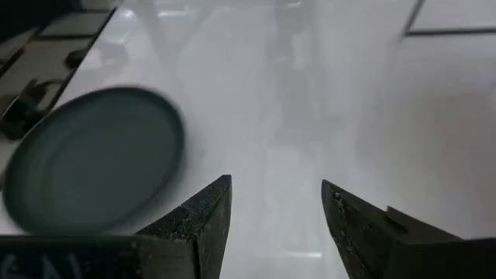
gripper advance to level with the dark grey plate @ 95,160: 168mm
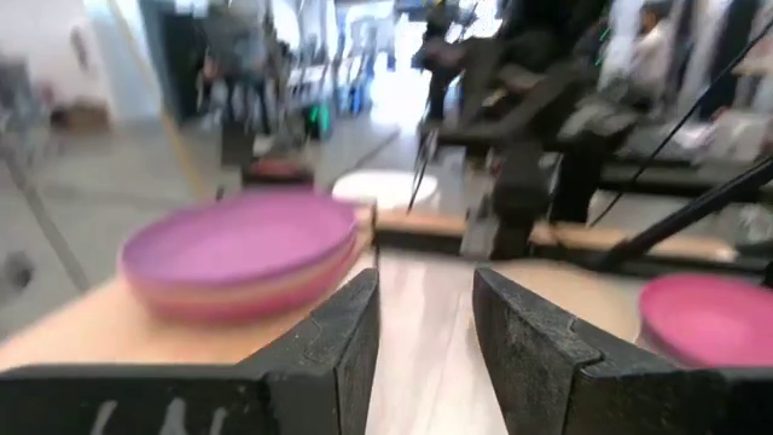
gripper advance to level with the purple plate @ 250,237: 257mm
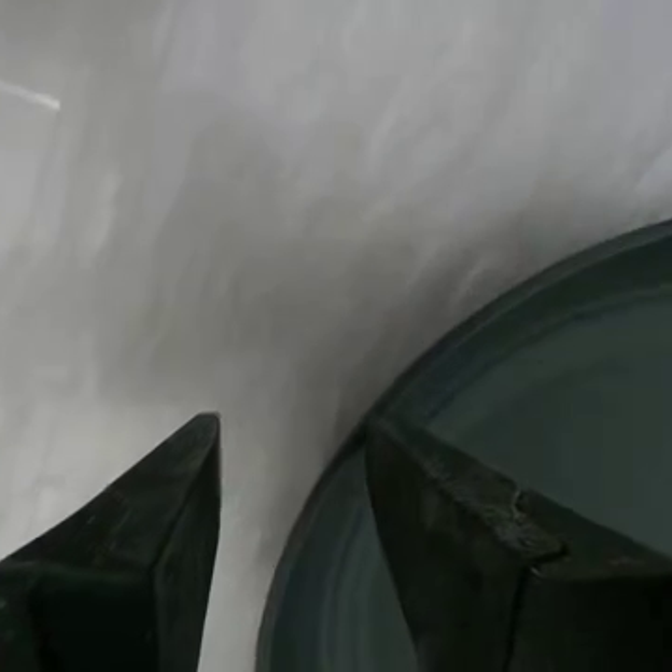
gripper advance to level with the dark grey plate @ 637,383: 44mm
